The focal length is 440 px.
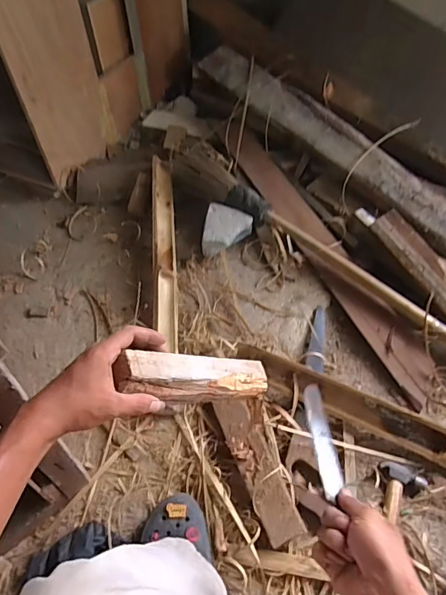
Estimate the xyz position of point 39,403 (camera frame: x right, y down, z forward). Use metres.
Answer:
(-0.171, 0.099, 0.416)

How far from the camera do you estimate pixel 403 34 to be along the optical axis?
1.204m

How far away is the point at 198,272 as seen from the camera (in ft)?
3.354

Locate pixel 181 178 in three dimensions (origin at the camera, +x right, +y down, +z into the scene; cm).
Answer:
(-10.8, -31.0, 115.3)

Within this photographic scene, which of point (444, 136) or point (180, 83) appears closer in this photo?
point (444, 136)

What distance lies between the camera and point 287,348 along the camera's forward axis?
915mm

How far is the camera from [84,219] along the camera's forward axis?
1173mm

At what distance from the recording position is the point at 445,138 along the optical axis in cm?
113.6

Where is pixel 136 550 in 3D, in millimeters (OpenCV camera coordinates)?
(-75, 220, 385)

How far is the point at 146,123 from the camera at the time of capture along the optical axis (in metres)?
1.354

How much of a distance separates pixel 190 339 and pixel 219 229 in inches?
11.07

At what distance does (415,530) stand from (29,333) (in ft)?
2.722

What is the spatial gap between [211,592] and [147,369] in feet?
0.996

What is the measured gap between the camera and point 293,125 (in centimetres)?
116.9

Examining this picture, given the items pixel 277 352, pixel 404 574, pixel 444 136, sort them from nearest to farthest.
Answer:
pixel 404 574 < pixel 277 352 < pixel 444 136

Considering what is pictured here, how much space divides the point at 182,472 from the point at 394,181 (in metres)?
0.816

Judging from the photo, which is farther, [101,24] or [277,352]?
[101,24]

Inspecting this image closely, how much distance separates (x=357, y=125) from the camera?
45.23 inches

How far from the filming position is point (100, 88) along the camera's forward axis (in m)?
1.236

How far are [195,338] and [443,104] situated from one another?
2.860ft

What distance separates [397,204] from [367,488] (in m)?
0.643

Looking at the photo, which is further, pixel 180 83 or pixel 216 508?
pixel 180 83

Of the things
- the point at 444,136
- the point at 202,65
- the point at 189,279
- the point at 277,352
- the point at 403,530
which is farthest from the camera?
the point at 202,65
